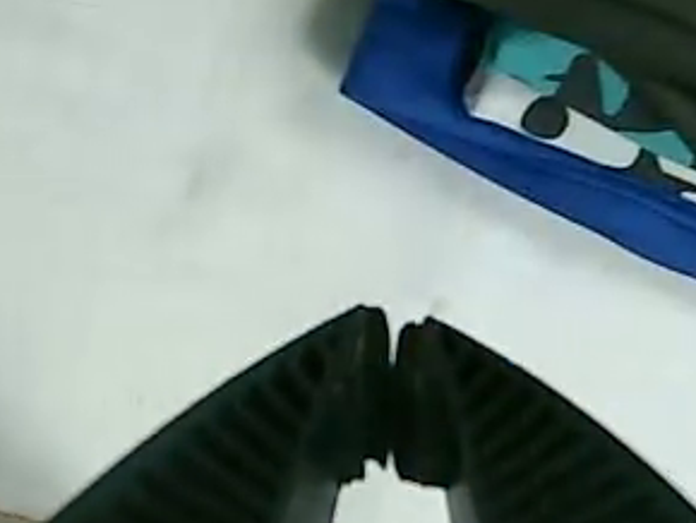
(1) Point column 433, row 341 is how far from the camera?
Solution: 0.131 meters
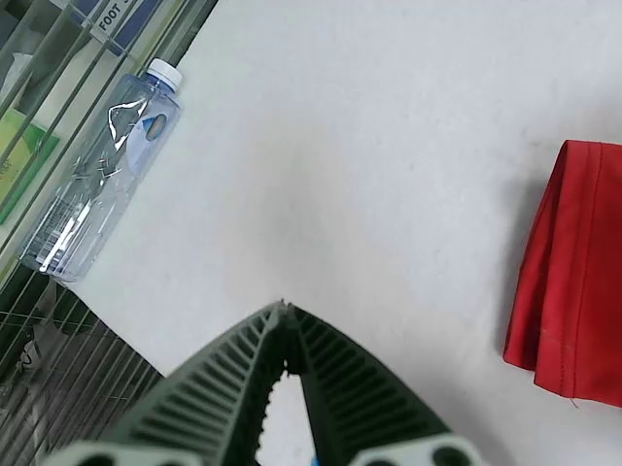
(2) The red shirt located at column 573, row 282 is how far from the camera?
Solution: 0.245 meters
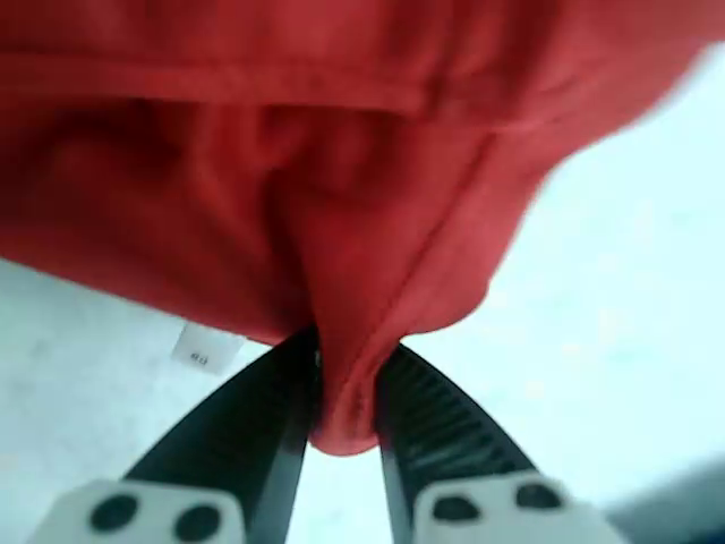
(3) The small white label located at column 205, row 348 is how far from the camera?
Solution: 0.152 meters
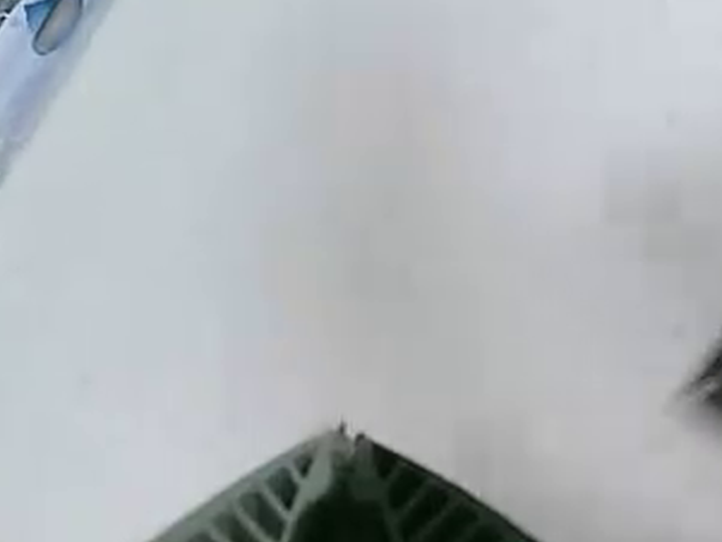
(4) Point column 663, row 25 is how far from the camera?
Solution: 0.347 meters
